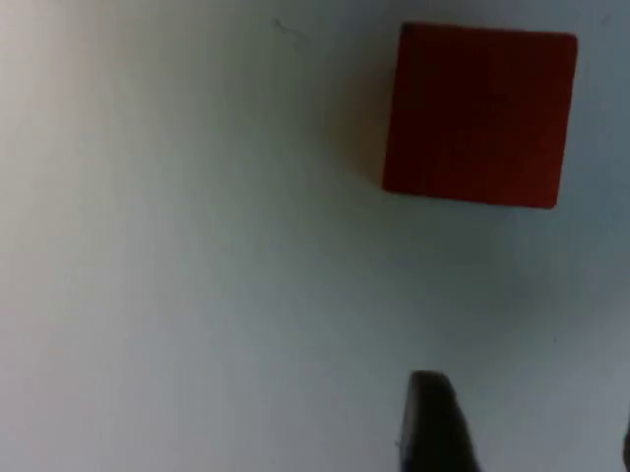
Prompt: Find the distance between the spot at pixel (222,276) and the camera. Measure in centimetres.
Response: Around 23.7 centimetres.

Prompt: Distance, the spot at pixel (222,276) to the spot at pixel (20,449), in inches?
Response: Around 4.6 inches.

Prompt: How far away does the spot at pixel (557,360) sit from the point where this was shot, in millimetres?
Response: Around 224 millimetres.

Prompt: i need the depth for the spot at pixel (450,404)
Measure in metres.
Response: Around 0.102 metres.

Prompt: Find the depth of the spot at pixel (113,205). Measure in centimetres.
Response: Around 24.0 centimetres.

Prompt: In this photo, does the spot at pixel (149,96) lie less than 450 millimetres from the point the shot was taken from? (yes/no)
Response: Yes.

